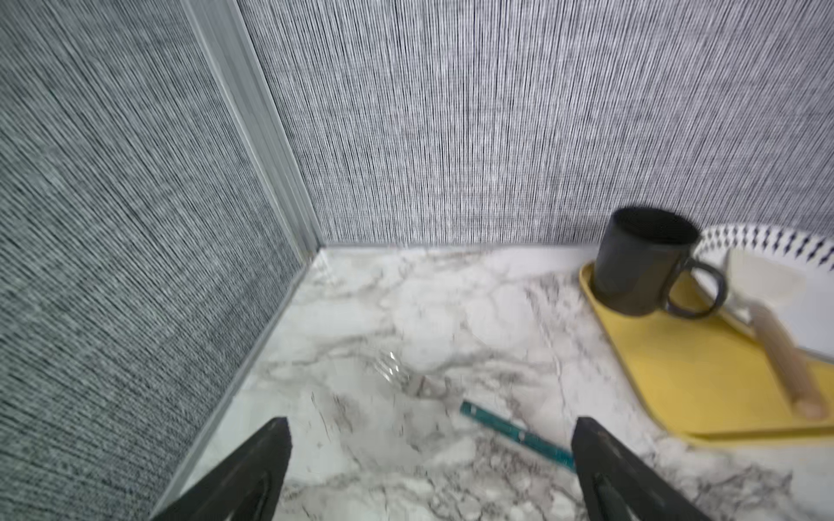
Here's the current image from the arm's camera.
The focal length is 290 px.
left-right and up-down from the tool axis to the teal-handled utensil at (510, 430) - Right: 73 mm, then down: 147 mm
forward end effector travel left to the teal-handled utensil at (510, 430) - 105 mm
